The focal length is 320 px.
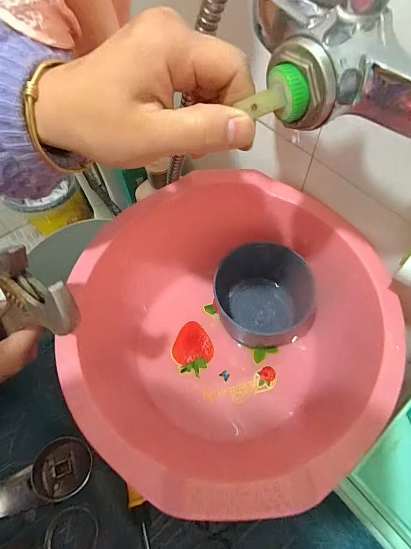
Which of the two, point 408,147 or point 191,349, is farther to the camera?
point 191,349

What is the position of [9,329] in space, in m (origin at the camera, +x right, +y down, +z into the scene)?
(-0.165, 0.047, 0.280)

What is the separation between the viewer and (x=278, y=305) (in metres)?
0.394

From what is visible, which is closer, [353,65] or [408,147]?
[353,65]

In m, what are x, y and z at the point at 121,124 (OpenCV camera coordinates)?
(-0.040, -0.073, 0.159)

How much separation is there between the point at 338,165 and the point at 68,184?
96.4cm

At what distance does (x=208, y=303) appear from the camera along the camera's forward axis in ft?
1.316

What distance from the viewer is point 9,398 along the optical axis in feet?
1.150

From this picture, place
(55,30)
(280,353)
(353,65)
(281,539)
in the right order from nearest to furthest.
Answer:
(353,65), (55,30), (281,539), (280,353)

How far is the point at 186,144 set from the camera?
0.162m

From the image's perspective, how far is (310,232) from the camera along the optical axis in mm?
342

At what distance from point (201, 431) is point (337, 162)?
291 millimetres

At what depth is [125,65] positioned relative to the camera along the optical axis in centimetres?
15.1

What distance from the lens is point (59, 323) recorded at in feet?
0.706

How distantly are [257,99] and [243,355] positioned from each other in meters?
0.278

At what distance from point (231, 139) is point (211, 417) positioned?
0.902 ft

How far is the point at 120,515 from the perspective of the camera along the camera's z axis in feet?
0.963

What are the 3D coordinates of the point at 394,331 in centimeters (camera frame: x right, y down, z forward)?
(15.9, 4.7, 25.9)

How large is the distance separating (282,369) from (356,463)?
144 mm

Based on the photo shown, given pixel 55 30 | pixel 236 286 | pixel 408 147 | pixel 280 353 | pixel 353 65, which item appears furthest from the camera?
pixel 236 286

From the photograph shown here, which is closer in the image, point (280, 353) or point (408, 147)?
point (408, 147)

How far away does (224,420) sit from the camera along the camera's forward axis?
32.9 centimetres

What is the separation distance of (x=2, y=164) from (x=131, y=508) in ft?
0.985
